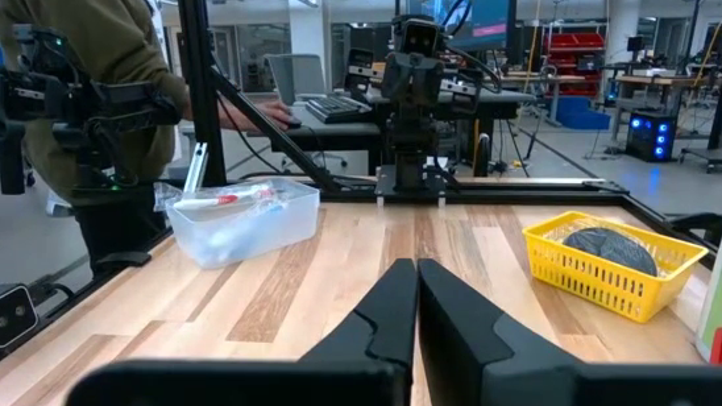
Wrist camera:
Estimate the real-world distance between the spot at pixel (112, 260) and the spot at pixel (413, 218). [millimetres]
The 3D distance between the spot at pixel (112, 260) and the spot at pixel (413, 218) comes to 425 millimeters.

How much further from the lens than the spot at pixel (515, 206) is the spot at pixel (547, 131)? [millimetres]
Seen from the camera, the spot at pixel (547, 131) lies further off than the spot at pixel (515, 206) by about 4220 millimeters.

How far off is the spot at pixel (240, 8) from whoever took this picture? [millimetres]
Measured from the camera, the spot at pixel (240, 8) is 4243 millimeters away.

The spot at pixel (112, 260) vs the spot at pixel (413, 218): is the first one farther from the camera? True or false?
false

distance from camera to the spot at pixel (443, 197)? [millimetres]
The camera sees the spot at pixel (443, 197) at a depth of 745 millimeters.

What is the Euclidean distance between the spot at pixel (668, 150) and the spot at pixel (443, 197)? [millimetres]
As the crow flies, the spot at pixel (668, 150) to the spot at pixel (443, 197) is 4202 millimeters.

